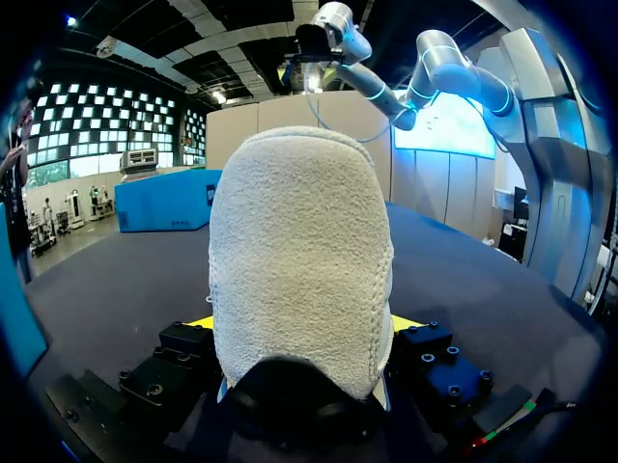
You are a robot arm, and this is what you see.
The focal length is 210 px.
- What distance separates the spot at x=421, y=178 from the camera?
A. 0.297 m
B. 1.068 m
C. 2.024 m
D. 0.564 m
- C.
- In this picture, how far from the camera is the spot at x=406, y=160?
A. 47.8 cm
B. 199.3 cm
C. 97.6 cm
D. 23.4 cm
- B.
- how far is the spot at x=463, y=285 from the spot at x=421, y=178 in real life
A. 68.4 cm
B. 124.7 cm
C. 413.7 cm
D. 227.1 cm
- D.
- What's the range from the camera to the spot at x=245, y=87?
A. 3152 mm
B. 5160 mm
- B.
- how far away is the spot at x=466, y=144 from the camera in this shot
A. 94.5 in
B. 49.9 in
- B.
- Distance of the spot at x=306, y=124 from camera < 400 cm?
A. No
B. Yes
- B.
